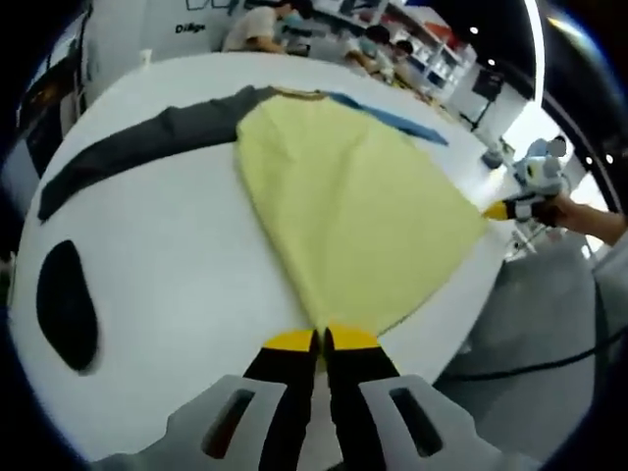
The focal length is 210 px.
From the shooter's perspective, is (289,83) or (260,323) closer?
(260,323)

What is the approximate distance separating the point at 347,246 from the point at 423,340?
106mm

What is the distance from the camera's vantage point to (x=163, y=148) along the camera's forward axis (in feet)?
0.58

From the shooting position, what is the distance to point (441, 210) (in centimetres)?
26.4

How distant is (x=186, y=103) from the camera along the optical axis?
25.0 centimetres

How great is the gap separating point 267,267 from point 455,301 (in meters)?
0.19

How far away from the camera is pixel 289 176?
0.641 ft

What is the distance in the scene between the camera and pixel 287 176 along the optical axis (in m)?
0.20

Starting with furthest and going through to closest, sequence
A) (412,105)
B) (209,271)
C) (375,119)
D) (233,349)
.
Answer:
(412,105) → (375,119) → (209,271) → (233,349)

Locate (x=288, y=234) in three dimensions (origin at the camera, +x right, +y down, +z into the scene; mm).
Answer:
(-22, -1, 159)

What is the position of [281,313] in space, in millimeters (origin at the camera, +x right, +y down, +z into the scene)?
(-25, 52, 131)

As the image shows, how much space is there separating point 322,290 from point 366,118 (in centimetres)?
37.3

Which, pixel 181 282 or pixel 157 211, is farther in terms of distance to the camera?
pixel 157 211

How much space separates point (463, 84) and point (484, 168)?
192.42 inches

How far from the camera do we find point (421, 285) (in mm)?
174

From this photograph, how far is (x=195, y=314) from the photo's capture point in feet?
0.37

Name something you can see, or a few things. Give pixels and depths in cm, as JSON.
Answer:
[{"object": "white table", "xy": [177, 275], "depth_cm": 12.0}, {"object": "yellow shirt", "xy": [342, 206], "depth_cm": 19.4}]

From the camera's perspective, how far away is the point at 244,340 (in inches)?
4.46
